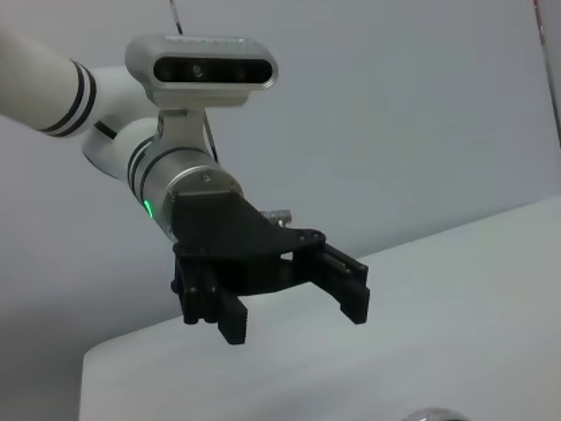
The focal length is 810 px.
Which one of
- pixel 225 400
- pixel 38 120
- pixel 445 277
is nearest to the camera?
pixel 38 120

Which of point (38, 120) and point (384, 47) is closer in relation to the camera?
point (38, 120)

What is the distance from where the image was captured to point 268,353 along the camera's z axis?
0.746m

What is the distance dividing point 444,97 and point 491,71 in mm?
64

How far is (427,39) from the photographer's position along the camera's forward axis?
0.915m

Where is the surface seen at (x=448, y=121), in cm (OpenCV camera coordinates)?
(19.7, -10.4, 94.0)

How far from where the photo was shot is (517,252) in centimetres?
83.1

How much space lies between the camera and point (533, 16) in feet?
3.049

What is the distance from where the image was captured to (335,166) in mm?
930

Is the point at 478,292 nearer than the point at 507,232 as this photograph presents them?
Yes

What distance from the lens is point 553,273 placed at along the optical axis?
2.459 ft

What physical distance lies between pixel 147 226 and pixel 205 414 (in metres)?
0.297

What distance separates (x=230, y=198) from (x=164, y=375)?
0.294m

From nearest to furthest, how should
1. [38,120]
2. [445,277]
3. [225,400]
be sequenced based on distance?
[38,120] → [225,400] → [445,277]

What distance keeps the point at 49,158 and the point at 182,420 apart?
0.345 meters

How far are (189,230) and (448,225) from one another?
54.1cm

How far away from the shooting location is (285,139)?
91.4 centimetres

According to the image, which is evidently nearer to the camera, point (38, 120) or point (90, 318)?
point (38, 120)

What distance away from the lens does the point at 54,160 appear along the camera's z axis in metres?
0.872

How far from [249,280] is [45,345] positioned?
0.494 m

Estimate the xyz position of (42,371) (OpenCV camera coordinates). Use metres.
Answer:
(-0.255, 0.173, 0.912)

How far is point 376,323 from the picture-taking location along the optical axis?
0.743 metres

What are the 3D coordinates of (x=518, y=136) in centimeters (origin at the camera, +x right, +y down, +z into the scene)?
(28.5, -8.9, 95.8)
